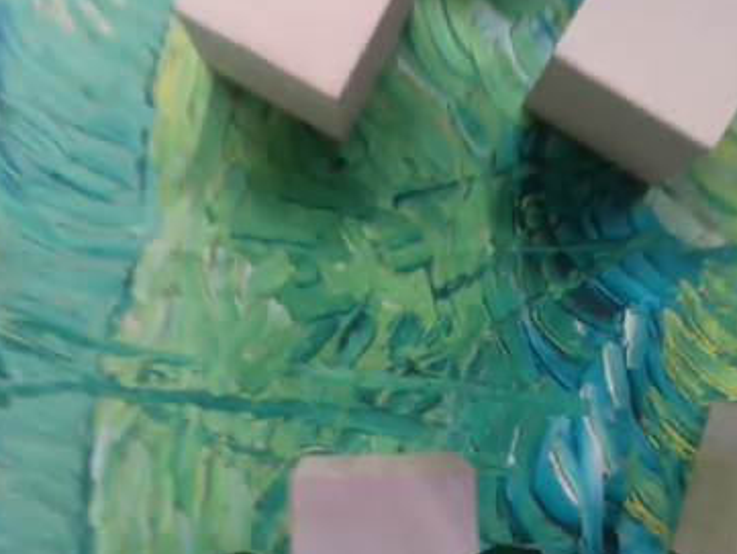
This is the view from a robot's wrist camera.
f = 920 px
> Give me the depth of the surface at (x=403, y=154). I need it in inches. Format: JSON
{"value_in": 14.0}
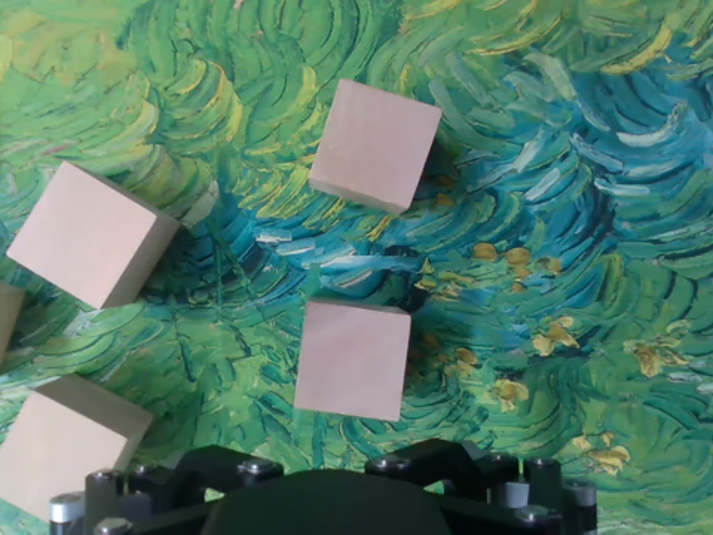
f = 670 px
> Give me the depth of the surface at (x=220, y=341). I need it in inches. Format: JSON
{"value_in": 16.5}
